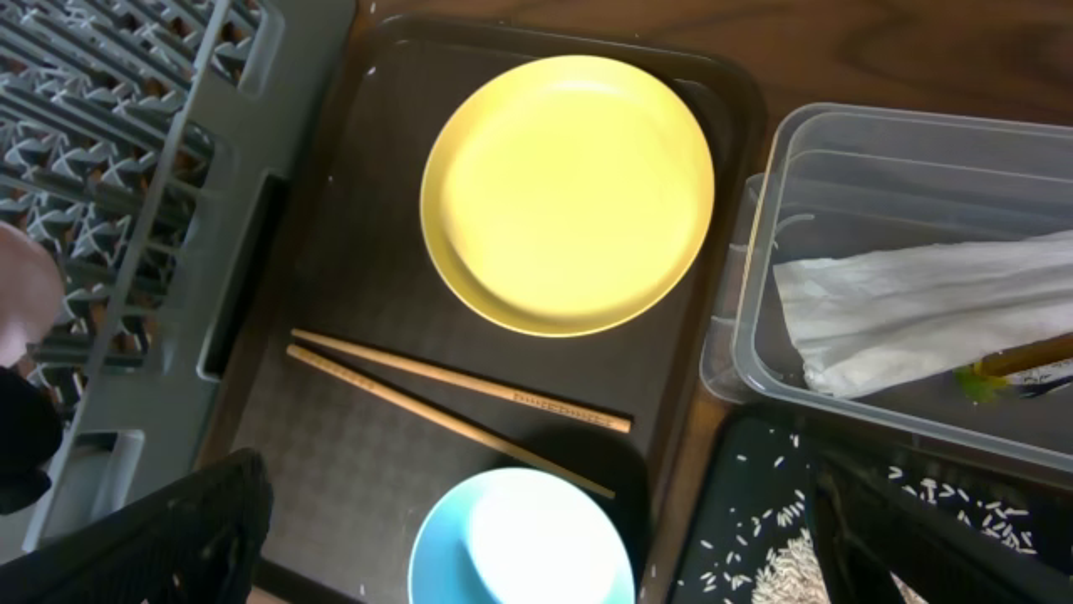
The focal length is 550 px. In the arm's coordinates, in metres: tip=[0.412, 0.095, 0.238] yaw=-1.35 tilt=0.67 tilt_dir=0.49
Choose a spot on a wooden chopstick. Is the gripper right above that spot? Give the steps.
Wooden chopstick: at (597, 418)
Spot straight below the gripper: (616, 441)
Error right in the picture ≈ -0.011 m
Error up in the picture ≈ 0.013 m
Picture right, in the arm's axes = (cos(yaw), sin(yaw)) = (cos(-1.35), sin(-1.35)) = (0.219, -0.976)
Picture up, in the arm's axes = (-sin(yaw), cos(yaw)) = (0.976, 0.219)
Move = error right × picture right + error up × picture up = -0.011 × (0.219, -0.976) + 0.013 × (0.976, 0.219) = (0.010, 0.014) m
Goal = tip + move = (0.412, 0.095) + (0.010, 0.014) = (0.422, 0.109) m
Distance to move = √(0.010² + 0.014²) = 0.017 m
Lined up (within 0.02 m)? 0.017 < 0.02, so yes
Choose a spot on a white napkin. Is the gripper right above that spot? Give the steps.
White napkin: at (899, 312)
Spot straight below the gripper: (616, 441)
Error right in the picture ≈ 0.154 m
Error up in the picture ≈ 0.069 m
Picture right, in the arm's axes = (cos(yaw), sin(yaw)) = (cos(-1.35), sin(-1.35)) = (0.219, -0.976)
Picture up, in the arm's axes = (-sin(yaw), cos(yaw)) = (0.976, 0.219)
Move = error right × picture right + error up × picture up = 0.154 × (0.219, -0.976) + 0.069 × (0.976, 0.219) = (0.101, -0.135) m
Goal = tip + move = (0.412, 0.095) + (0.101, -0.135) = (0.513, -0.040) m
Distance to move = √(0.101² + (-0.135)²) = 0.169 m
Lined up (within 0.02 m)? 0.169 ≥ 0.02, so no
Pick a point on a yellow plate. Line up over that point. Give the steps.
Yellow plate: at (567, 187)
Spot straight below the gripper: (616, 441)
Error right in the picture ≈ -0.028 m
Error up in the picture ≈ 0.163 m
Picture right, in the arm's axes = (cos(yaw), sin(yaw)) = (cos(-1.35), sin(-1.35)) = (0.219, -0.976)
Picture up, in the arm's axes = (-sin(yaw), cos(yaw)) = (0.976, 0.219)
Move = error right × picture right + error up × picture up = -0.028 × (0.219, -0.976) + 0.163 × (0.976, 0.219) = (0.153, 0.063) m
Goal = tip + move = (0.412, 0.095) + (0.153, 0.063) = (0.565, 0.158) m
Distance to move = √(0.153² + 0.063²) = 0.165 m
Lined up already (within 0.02 m)? 0.165 ≥ 0.02, so no
